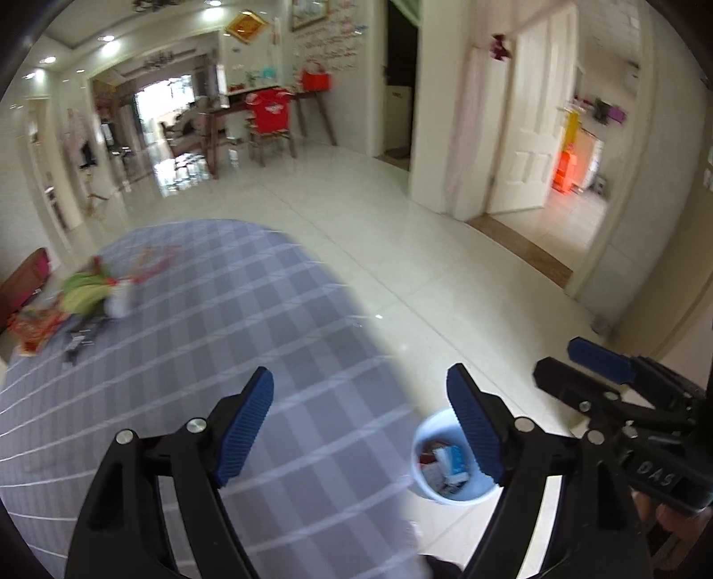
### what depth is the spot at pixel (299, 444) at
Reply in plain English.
The range from the camera to the spot at pixel (299, 444) is 13 centimeters.

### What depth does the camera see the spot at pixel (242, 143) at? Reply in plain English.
The camera sees the spot at pixel (242, 143) at a depth of 318 centimeters.

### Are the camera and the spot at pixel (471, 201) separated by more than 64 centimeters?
Yes.

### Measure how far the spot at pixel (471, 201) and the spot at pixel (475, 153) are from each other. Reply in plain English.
The segment joining the spot at pixel (471, 201) and the spot at pixel (475, 153) has a length of 34 centimeters.

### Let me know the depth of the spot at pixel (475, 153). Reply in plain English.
The camera is separated from the spot at pixel (475, 153) by 126 centimeters.

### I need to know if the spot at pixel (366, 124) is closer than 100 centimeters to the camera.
No.

